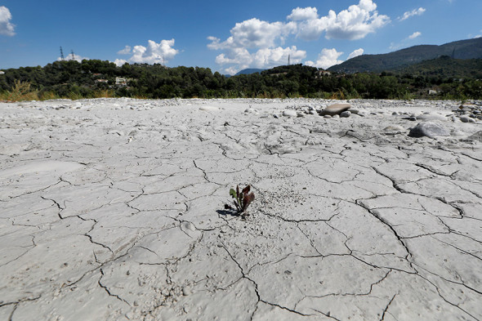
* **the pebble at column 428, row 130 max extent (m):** 0.25
